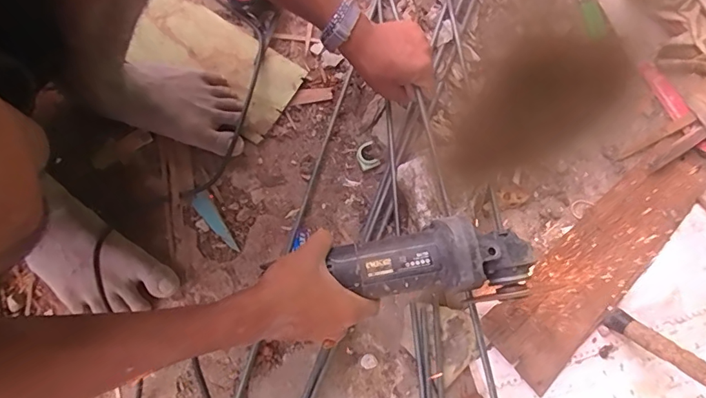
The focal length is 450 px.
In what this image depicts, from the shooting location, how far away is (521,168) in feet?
2.016

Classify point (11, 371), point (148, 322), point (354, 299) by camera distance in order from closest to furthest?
point (11, 371), point (148, 322), point (354, 299)

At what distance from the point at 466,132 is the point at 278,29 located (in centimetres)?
30.9

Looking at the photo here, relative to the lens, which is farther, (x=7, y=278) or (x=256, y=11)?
(x=256, y=11)

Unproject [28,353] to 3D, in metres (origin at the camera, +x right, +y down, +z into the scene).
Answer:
(-0.218, 0.104, 0.300)

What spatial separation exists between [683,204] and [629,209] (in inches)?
3.14

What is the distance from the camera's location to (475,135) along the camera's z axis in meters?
0.617

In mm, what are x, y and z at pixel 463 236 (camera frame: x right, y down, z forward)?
(105, 35, 425)

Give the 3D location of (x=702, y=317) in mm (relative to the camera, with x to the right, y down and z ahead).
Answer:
(452, 153, 578)

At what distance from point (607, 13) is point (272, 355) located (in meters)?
0.695

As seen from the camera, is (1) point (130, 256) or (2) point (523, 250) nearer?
(2) point (523, 250)

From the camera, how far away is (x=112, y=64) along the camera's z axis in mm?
494

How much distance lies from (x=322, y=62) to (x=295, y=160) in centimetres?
15.0

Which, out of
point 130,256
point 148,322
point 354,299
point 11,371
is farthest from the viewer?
point 130,256

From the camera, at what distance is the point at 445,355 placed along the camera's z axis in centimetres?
53.9

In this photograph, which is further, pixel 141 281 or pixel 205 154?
pixel 205 154

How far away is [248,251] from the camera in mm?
566

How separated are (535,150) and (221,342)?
1.584 feet

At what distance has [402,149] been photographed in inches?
22.76

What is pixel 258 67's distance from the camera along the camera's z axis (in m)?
0.629

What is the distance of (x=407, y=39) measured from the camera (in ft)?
1.720

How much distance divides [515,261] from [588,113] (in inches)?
13.38

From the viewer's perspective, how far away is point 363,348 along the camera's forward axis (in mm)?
549
